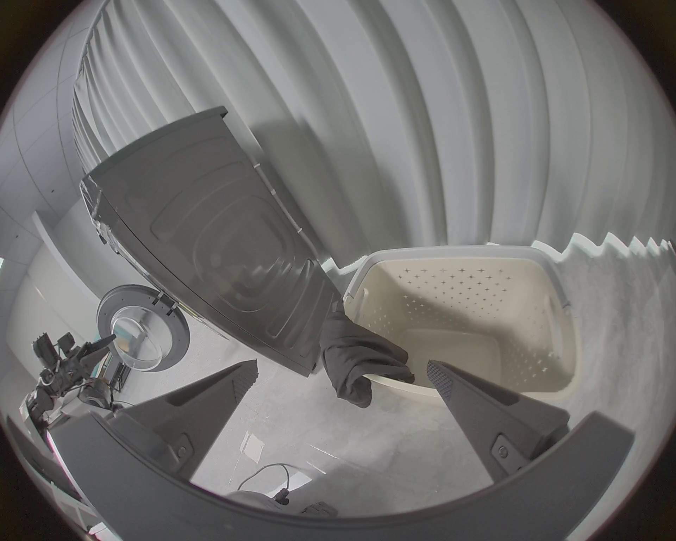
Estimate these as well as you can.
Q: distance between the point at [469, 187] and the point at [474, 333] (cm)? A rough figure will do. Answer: About 45 centimeters
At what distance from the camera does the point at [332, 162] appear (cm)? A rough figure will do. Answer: About 54 centimeters
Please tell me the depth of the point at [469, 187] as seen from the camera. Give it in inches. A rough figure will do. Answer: About 18 inches
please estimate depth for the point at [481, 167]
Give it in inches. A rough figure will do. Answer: About 16 inches
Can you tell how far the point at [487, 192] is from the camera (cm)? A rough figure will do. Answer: About 46 centimeters
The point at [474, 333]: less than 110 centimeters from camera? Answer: Yep
